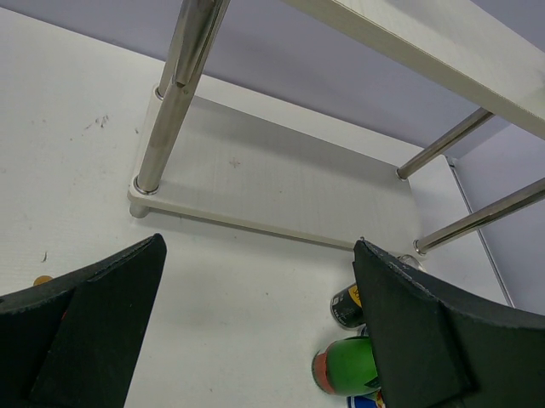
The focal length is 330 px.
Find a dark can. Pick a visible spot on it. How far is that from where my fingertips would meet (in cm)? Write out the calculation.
Where the fingertips would meet: at (257, 245), depth ≈ 14.9 cm
Dark can: at (348, 304), depth ≈ 47.9 cm
Ahead = object depth - fingertip depth = 47.9 - 14.9 = 33.0 cm
Right of the fingertips ≈ 11.7 cm
Down from the fingertips ≈ 12.4 cm
Distance = √(ahead² + right² + down²) = √(33.0² + 11.7² + 12.4²) = 37.1 cm
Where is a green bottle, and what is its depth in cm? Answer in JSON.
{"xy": [354, 365], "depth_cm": 38.9}
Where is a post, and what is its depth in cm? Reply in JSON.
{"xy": [174, 93], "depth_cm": 27.1}
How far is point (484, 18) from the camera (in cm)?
38.5
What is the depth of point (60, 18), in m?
0.523
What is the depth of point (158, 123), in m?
0.306
